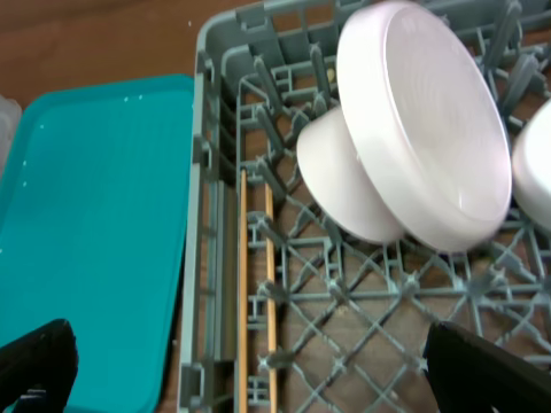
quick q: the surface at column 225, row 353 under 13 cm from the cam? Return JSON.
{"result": false}
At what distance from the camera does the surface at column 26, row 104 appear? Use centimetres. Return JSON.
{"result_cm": 56.0}
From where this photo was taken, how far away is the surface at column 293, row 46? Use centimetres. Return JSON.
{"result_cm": 40.3}
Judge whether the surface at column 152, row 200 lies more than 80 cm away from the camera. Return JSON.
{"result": false}
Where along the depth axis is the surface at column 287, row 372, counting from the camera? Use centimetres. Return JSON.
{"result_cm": 33.6}
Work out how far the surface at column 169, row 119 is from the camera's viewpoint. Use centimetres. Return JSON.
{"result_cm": 47.0}
